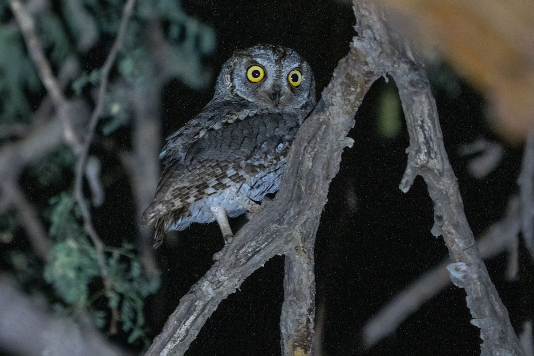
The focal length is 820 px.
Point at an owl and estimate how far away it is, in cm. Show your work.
Location: (234, 142)
Opposite edges: (155, 248), (298, 54)
Span in the image = √((298 - 155)² + (248 - 54)²) = 241 px
Physical span ≈ 16.5 cm
Depth = focal length × physical span / span in the image = 820 × 16.5 / 241 = 56.1 cm
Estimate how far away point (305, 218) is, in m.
0.51
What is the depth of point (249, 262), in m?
0.50
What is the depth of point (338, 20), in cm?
62.7
